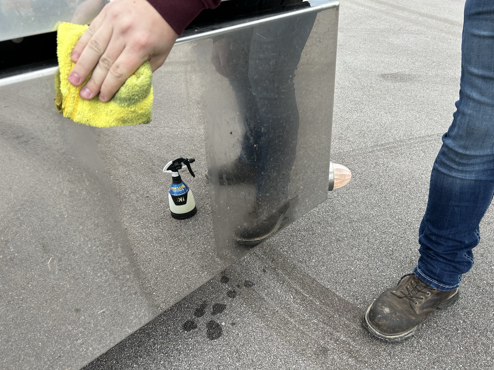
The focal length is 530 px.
the jean cuff @ (434, 281)–the brown leather work boot @ (405, 308) distance (m) = 0.1
point (270, 196)–the boot sole @ (404, 333) distance (m) = 0.5
point (468, 90)–point (147, 150) distance (m) = 0.7
the jean cuff @ (434, 281) depth (m) = 1.4
